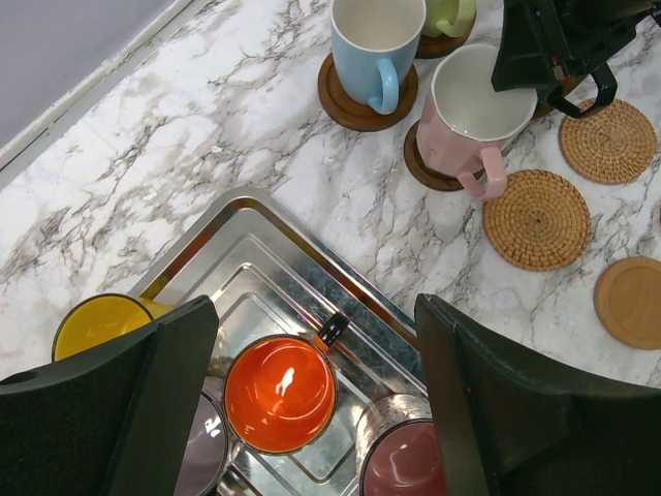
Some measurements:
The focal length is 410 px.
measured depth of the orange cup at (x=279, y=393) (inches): 13.8
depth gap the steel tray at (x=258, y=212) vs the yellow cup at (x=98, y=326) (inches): 2.9
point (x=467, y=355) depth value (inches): 3.7
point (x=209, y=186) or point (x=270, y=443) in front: point (x=270, y=443)
